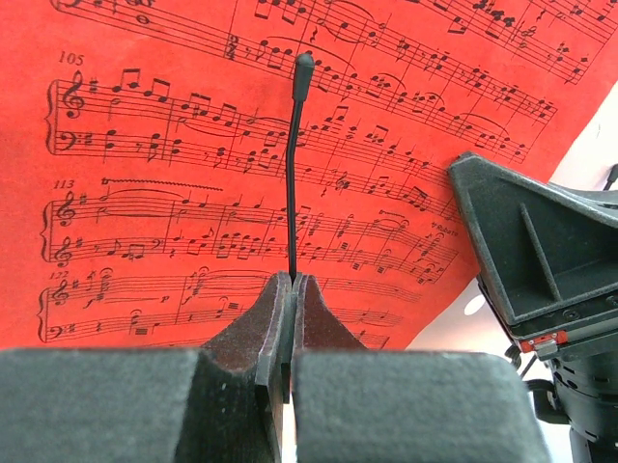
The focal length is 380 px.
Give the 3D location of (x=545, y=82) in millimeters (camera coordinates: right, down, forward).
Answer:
(93, -62, 150)

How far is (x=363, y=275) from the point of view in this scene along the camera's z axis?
0.19 m

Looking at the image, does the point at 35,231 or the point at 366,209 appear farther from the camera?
the point at 366,209

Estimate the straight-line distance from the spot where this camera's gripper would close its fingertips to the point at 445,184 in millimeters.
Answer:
81

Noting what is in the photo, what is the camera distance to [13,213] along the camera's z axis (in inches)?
4.70

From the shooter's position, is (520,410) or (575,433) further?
(575,433)

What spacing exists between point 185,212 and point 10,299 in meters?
0.07

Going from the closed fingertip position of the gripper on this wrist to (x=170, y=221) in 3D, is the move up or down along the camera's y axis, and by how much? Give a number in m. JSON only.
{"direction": "up", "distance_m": 0.024}

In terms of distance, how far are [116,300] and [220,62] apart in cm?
10.5

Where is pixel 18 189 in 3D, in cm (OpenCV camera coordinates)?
(-9.2, -1.5, 11.7)

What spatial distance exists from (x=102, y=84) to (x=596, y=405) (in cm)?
28.1

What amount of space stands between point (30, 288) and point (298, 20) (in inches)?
5.15

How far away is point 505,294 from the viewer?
17.5 cm

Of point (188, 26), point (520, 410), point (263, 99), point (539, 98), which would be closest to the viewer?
point (520, 410)

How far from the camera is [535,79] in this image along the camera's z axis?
14.8 cm

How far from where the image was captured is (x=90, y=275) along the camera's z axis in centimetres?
14.6

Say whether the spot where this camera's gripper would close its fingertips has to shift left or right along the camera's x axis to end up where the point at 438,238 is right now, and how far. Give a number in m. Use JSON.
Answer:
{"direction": "right", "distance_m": 0.069}

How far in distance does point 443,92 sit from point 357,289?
0.330 feet

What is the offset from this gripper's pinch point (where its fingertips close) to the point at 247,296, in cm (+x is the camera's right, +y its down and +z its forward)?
(-2.4, 1.0, 3.0)

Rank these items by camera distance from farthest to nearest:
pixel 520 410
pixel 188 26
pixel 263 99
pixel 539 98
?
pixel 539 98 > pixel 263 99 > pixel 188 26 > pixel 520 410

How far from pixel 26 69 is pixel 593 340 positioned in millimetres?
233

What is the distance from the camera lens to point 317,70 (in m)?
0.13

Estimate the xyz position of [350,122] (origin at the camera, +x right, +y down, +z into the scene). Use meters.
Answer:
(0.014, -0.043, 0.142)

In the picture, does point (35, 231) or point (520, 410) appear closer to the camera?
point (520, 410)

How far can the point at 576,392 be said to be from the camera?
0.21 metres

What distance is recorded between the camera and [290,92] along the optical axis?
0.13 metres

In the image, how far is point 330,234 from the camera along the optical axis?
17.0cm
